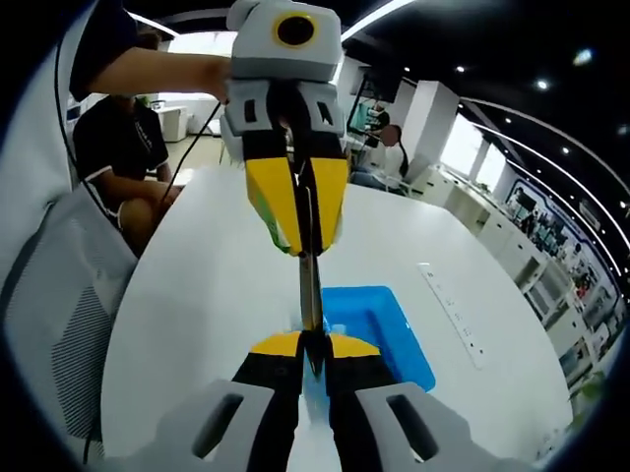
What distance separates point (256, 370) from the camera?
[A] 0.12 m
[B] 0.22 m
[C] 0.07 m
=> C
From this vantage point, how far off is point (469, 148)?
[A] 2.17 m
[B] 3.87 m
=> B
How long would a straight line from point (247, 92) to the tweezers at pixel (311, 285) be?
[A] 0.13 m
[B] 0.08 m
[C] 0.19 m
=> A
Distance between point (427, 188) and point (470, 202) please
[A] 1.69 m
[B] 0.88 m
=> B
the tweezers at pixel (311, 285) or point (458, 127) nearer to camera
[A] point (458, 127)
[B] the tweezers at pixel (311, 285)
=> B
